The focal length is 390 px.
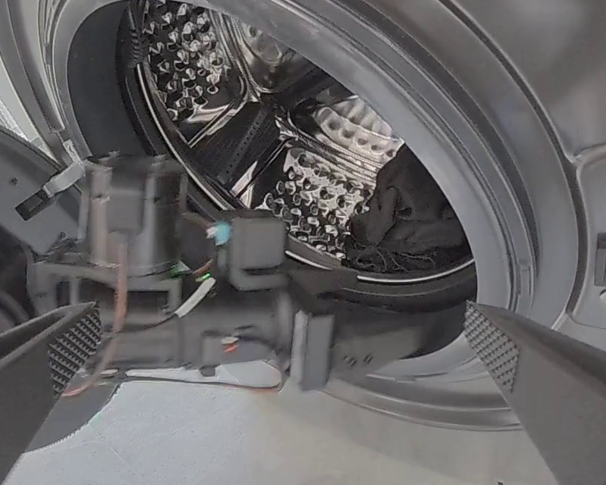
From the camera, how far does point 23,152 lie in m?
0.292

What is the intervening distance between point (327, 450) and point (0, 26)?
63.8 cm

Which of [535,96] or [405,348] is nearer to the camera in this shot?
[535,96]

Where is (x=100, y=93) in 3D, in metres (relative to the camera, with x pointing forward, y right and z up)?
(0.255, -0.151, 0.103)

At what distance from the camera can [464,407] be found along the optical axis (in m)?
0.281

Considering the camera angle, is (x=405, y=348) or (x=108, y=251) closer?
(x=108, y=251)

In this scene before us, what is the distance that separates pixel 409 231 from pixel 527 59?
273 millimetres

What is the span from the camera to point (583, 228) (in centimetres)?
11.6

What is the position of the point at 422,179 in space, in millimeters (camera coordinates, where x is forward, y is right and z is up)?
(347, 107, 53)

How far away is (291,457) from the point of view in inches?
23.29

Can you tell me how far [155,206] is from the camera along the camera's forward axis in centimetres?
18.7

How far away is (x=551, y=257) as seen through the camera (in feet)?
0.434

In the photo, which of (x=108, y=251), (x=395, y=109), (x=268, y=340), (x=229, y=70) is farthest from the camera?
(x=229, y=70)

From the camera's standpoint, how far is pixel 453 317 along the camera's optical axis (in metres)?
0.256

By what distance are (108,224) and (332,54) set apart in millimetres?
140

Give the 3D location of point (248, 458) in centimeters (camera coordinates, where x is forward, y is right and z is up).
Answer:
(61.5, -7.8, -34.4)

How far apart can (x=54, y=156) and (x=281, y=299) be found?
0.268m

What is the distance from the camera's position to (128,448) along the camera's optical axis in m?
0.696

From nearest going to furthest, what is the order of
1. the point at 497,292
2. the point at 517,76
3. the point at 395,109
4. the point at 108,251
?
the point at 517,76, the point at 395,109, the point at 497,292, the point at 108,251

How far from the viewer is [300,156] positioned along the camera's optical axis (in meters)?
0.571

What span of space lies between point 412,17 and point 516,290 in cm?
11.4

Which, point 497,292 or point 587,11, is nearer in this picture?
point 587,11

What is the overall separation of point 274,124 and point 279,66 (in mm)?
86
